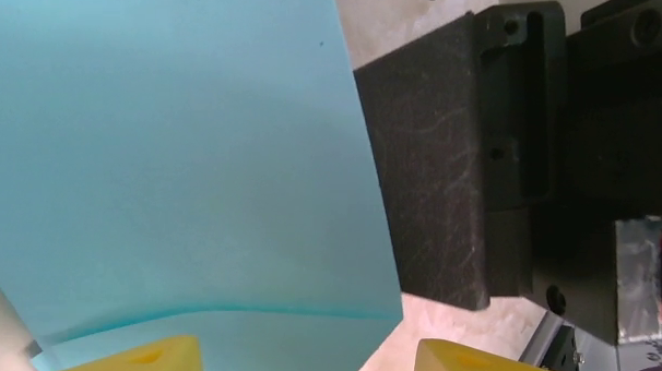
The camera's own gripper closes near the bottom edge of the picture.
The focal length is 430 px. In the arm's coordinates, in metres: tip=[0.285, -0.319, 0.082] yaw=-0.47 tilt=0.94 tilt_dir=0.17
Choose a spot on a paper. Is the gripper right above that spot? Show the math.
Paper: at (160, 132)
Where the gripper would land: (172, 317)
Error right in the image ≈ -0.008 m
Error up in the image ≈ 0.057 m
Image right, in the arm's axes = (cos(yaw), sin(yaw)) = (cos(-0.47), sin(-0.47)) = (0.892, -0.453)
Image up, in the arm's axes = (-sin(yaw), cos(yaw)) = (0.453, 0.892)
Move = error right × image right + error up × image up = -0.008 × (0.892, -0.453) + 0.057 × (0.453, 0.892) = (0.019, 0.054) m
Goal = tip + move = (0.285, -0.319) + (0.019, 0.054) = (0.304, -0.265) m
Distance to move = √(0.019² + 0.054²) = 0.057 m
Lined up (within 0.02 m)? 0.057 ≥ 0.02, so no
